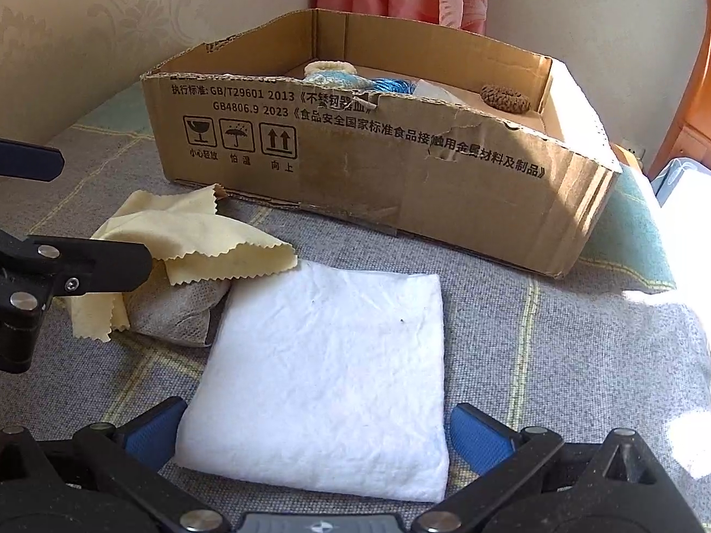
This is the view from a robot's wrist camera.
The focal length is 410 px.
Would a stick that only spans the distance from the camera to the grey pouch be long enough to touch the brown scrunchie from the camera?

No.

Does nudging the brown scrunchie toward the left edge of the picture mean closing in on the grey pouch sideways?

Yes.

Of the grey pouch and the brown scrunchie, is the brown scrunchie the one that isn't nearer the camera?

Yes.

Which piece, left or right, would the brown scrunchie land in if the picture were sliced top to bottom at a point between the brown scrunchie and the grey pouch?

Right.

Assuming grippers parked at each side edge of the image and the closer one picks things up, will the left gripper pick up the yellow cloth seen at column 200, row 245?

Yes.

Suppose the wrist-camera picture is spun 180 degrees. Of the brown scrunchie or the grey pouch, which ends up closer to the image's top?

The grey pouch.

